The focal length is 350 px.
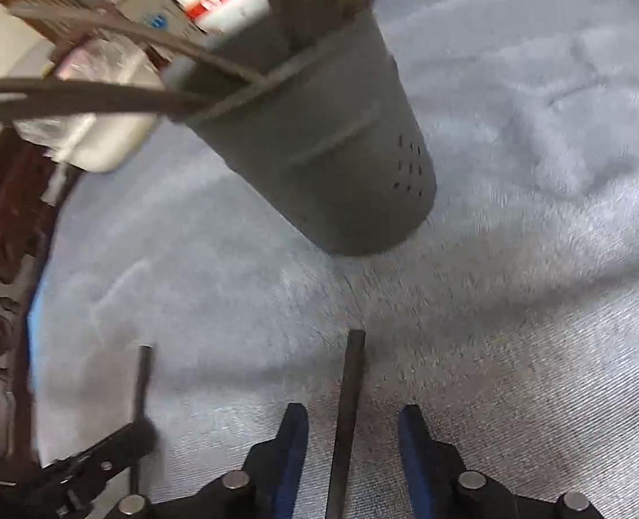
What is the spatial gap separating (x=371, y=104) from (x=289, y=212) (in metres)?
0.053

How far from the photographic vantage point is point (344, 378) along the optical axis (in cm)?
13.7

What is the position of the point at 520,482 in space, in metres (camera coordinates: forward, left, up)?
(0.091, -0.071, -0.077)

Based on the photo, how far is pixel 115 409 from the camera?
8.17 inches

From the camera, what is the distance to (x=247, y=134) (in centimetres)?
9.6

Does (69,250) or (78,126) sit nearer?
(78,126)

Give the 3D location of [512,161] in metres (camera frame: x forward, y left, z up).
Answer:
(0.147, -0.091, 0.051)

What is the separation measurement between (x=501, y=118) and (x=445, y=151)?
40mm

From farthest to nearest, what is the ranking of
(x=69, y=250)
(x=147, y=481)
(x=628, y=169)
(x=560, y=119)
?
(x=69, y=250), (x=147, y=481), (x=560, y=119), (x=628, y=169)

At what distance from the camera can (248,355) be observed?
0.170m

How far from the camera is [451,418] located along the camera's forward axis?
0.114 metres

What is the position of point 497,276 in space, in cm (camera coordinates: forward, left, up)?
(12.9, -7.2, -0.5)

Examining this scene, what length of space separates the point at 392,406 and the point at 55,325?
1.296ft

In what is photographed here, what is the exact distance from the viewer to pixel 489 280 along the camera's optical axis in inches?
5.12

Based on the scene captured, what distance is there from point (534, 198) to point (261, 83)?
122 millimetres

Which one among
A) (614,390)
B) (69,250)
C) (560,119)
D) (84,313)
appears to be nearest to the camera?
(614,390)

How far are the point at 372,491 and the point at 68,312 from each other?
36.2cm

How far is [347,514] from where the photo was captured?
0.374 feet

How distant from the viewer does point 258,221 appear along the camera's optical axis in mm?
208

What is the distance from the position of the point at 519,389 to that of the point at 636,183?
0.115 m

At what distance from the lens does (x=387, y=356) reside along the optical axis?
13.6 cm

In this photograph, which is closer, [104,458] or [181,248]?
[104,458]

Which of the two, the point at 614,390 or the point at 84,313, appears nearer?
the point at 614,390
